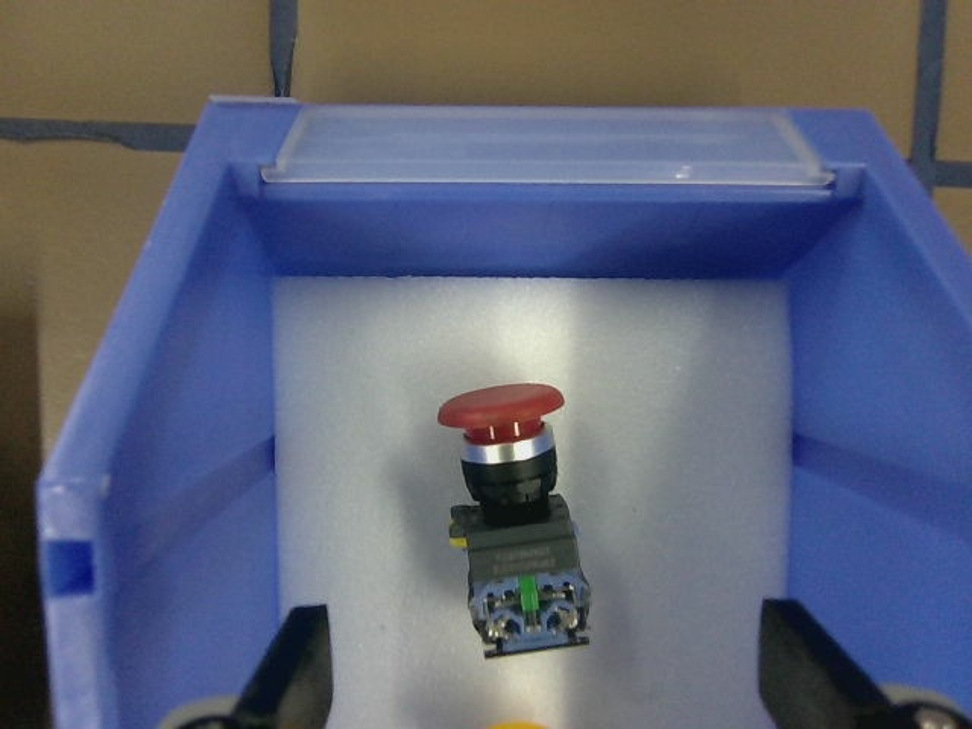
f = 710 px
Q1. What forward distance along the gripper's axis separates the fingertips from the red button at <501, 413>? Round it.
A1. That'd be 5 centimeters.

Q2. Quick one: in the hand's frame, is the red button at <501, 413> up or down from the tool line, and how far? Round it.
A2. Shift 4 centimeters up.

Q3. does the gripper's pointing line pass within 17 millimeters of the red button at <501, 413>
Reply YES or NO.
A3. NO

